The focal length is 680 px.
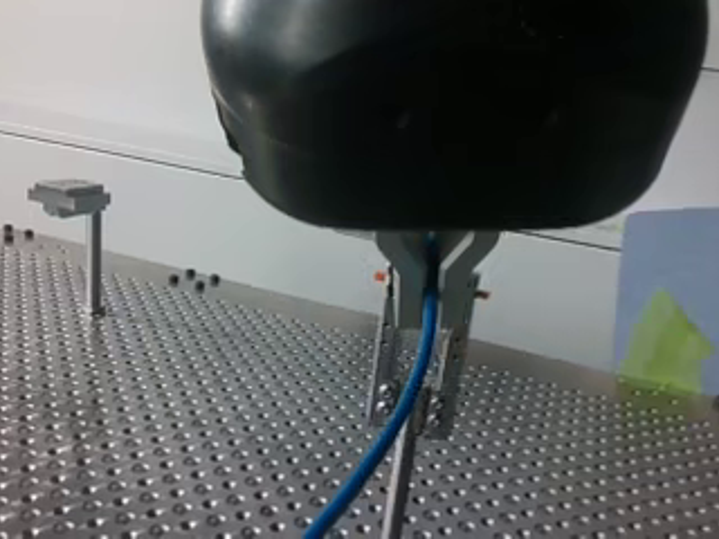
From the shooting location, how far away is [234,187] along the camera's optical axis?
1205mm

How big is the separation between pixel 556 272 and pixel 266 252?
1.628 ft

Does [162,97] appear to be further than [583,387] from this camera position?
Yes

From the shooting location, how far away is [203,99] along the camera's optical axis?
1.450m

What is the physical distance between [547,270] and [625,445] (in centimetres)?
58.8

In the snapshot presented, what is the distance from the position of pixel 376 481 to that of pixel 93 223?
33.1 centimetres

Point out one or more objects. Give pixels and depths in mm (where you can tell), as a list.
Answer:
- thin post [398,497]: 262 mm
- clip-topped post [90,239]: 580 mm
- blue cable [403,409]

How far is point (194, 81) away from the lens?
1.449 metres

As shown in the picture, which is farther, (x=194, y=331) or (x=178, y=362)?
(x=194, y=331)

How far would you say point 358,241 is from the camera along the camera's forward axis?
114.5 centimetres

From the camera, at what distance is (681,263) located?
920 millimetres

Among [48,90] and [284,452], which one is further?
[48,90]

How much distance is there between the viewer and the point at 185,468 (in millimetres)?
392

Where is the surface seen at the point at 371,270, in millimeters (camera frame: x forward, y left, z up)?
(1147, -21, -2)

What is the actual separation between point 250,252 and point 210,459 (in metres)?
0.834

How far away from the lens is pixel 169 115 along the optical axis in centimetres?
148.5

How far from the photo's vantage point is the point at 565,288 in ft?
3.427

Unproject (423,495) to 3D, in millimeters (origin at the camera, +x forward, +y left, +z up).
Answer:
(394, -37, -132)
